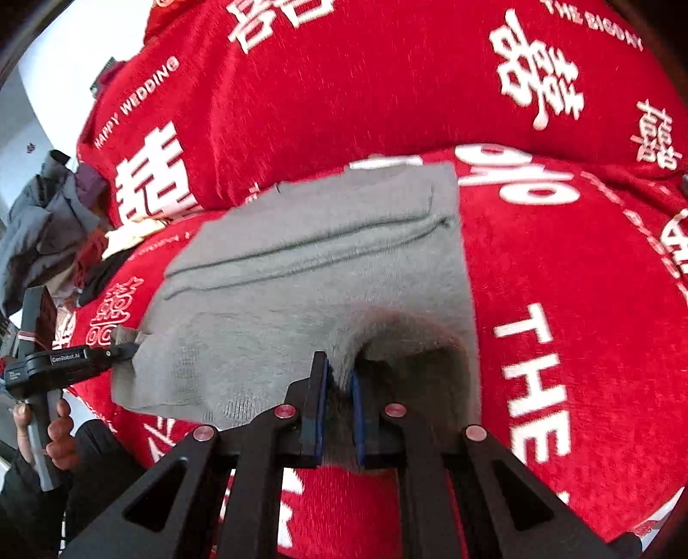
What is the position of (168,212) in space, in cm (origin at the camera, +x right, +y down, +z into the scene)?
(-44.6, -21.2, 57.0)

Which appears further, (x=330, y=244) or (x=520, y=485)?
(x=330, y=244)

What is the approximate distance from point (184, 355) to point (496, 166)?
43.5cm

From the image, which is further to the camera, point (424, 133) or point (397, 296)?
point (424, 133)

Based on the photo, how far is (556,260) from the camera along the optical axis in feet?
0.54

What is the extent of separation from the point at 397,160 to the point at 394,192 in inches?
6.22

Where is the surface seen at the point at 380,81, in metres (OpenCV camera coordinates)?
(0.062, -0.311, 0.293)

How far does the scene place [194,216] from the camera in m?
0.59

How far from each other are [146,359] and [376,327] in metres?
0.21

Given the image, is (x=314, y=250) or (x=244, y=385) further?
(x=314, y=250)

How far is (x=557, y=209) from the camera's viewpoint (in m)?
0.20

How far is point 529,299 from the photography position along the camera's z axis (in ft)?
0.51

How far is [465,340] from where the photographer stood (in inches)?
6.00

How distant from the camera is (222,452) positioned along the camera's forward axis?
0.208ft

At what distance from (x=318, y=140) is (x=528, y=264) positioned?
0.37 meters

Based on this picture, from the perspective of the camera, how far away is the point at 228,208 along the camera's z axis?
1.882ft

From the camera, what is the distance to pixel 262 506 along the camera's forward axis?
4.3cm

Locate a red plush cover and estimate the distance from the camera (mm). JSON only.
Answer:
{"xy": [559, 258], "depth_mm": 165}

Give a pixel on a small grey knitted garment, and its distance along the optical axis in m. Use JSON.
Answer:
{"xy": [310, 275], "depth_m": 0.243}
